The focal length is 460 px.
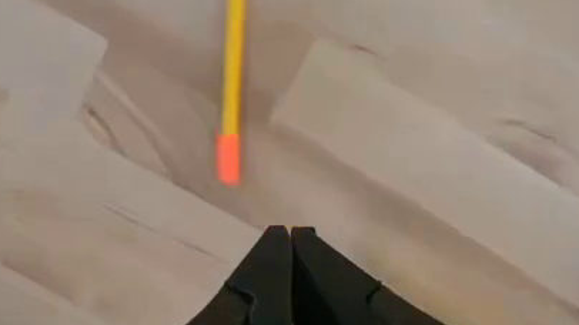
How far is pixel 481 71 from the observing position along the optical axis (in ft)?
0.673

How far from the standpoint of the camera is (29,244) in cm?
23.2

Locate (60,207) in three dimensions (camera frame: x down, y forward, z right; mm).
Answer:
(23, 226, -117)

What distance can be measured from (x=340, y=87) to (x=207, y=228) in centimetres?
9.4

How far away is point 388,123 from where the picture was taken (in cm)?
21.2

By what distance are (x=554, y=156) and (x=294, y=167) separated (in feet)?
0.379

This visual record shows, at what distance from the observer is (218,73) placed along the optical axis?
20.5 cm

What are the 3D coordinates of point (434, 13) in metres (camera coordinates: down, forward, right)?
(-0.062, 0.198, 0.059)

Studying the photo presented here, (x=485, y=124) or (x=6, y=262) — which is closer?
(x=485, y=124)

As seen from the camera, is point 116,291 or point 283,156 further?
point 116,291

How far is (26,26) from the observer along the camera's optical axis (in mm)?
199

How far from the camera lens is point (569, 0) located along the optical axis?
0.197 meters

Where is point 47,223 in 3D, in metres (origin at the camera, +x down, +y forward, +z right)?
(0.031, 0.228, -0.125)

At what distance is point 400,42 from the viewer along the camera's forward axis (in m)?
0.201

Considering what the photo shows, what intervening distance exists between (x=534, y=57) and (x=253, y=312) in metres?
0.187

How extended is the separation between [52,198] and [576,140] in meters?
0.248

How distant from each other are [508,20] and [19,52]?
0.703 feet

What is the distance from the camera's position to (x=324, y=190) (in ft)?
0.728

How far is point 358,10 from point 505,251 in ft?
0.441

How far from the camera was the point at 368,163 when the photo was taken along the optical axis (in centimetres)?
21.8
